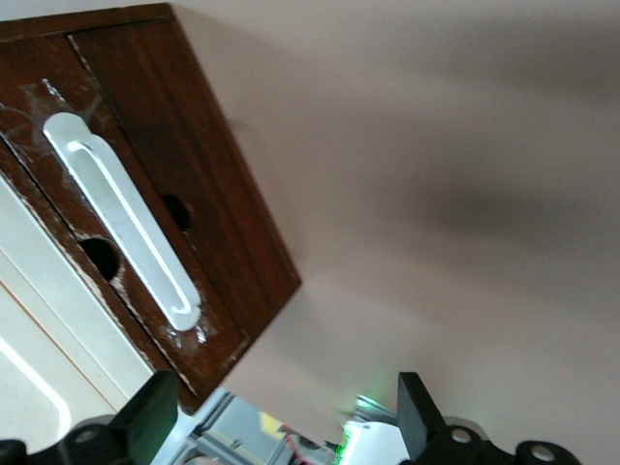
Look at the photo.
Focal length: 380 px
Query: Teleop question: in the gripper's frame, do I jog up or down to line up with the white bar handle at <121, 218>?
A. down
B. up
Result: B.
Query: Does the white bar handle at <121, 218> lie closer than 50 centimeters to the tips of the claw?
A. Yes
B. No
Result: A.
